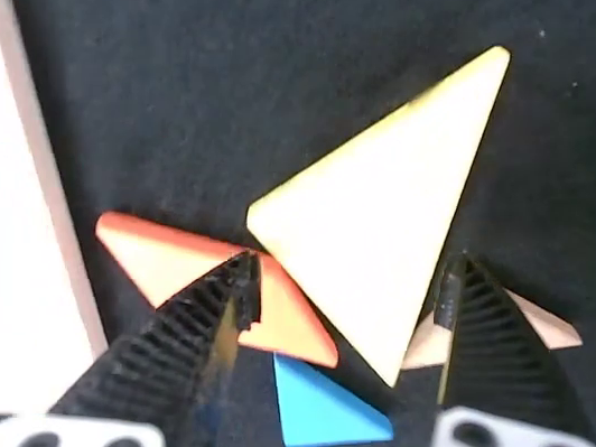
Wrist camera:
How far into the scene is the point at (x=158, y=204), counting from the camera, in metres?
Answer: 0.131m
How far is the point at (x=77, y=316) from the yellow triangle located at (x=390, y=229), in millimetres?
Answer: 92mm
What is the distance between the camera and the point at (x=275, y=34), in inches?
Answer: 4.3in
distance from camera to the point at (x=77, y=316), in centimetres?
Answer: 14.7cm
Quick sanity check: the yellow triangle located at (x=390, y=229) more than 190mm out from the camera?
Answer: No
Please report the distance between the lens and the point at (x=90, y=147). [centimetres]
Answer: 12.3cm
